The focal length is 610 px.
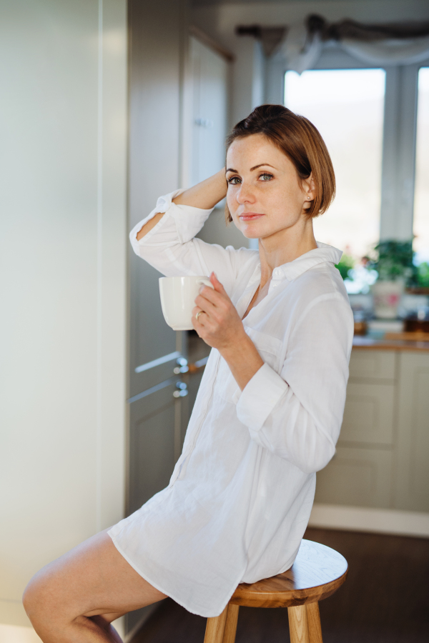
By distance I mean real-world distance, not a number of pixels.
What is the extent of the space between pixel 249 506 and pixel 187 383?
123cm

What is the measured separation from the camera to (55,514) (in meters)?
1.82

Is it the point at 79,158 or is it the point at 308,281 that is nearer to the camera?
the point at 308,281

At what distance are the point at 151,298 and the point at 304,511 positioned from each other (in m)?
0.92

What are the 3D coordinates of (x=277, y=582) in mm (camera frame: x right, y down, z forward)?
(115, 480, 1125)

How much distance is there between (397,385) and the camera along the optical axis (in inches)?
113

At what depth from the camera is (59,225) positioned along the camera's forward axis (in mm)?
1743

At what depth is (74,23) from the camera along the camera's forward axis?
1.68 m

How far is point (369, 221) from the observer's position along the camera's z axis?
367 cm

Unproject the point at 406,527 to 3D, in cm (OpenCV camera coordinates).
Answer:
(91, 98, 290)

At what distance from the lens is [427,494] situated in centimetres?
284

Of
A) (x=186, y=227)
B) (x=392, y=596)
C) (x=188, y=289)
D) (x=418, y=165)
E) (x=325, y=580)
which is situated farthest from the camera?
(x=418, y=165)

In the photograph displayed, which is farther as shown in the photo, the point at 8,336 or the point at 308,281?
the point at 8,336

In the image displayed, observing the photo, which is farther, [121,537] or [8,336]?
[8,336]

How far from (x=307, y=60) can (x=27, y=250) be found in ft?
7.39

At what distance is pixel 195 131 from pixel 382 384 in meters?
1.47

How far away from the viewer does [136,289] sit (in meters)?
1.81

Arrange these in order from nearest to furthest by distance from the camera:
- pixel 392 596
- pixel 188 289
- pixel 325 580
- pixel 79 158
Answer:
pixel 188 289
pixel 325 580
pixel 79 158
pixel 392 596

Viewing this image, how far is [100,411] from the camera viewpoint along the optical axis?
5.80 ft

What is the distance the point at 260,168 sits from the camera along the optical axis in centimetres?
114

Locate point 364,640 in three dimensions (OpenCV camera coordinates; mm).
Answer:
(493, 1052, 2016)

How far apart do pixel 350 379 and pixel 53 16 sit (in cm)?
200

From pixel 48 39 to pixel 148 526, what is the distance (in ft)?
4.40
